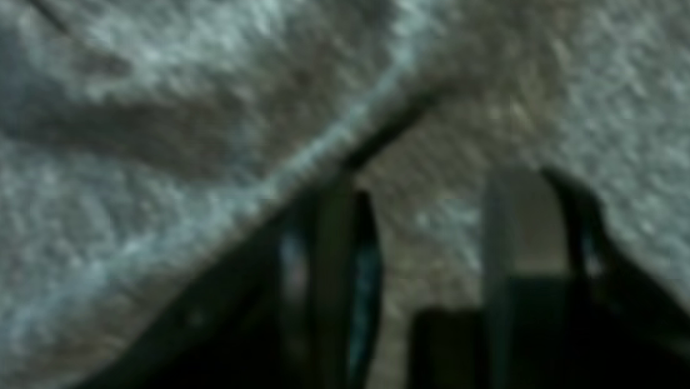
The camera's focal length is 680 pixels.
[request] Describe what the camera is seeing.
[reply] A mottled grey material that looks like fabric fills most of the view, with a raised fold running diagonally across it. Two dark gripper fingers reach in from the bottom edge, with some of the material visible between them.
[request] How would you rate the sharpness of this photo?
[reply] Poor; it's very blurry.
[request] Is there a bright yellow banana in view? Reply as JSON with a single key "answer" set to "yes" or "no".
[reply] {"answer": "no"}
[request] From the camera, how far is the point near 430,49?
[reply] 12.4 cm
